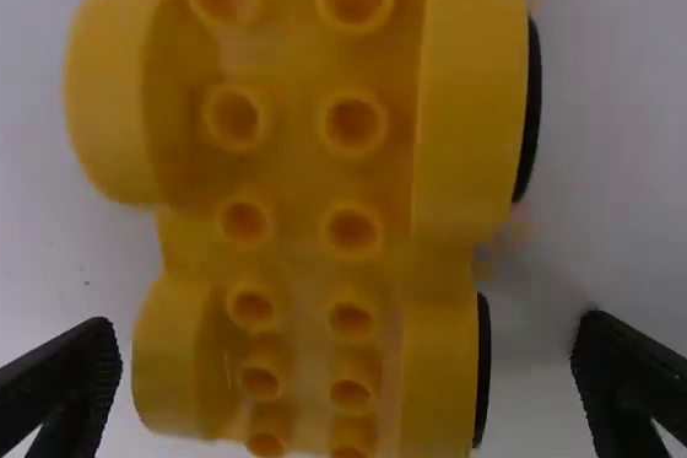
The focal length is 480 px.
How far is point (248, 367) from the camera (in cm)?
8.2
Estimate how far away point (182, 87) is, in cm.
6.5
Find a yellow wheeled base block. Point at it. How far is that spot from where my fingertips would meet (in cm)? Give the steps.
Where the fingertips would meet: pixel (347, 342), depth ≈ 9.5 cm
Yellow wheeled base block: pixel (301, 89), depth ≈ 6.4 cm
Forward = object depth − fingertip depth = 6.4 − 9.5 = -3.1 cm
Right of the fingertips ≈ -0.6 cm
Down from the fingertips ≈ -4.5 cm
Total distance = √(forward² + right² + down²) = √((-3.1)² + (-0.6)² + (-4.5)²) = 5.5 cm
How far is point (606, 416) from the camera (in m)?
0.08
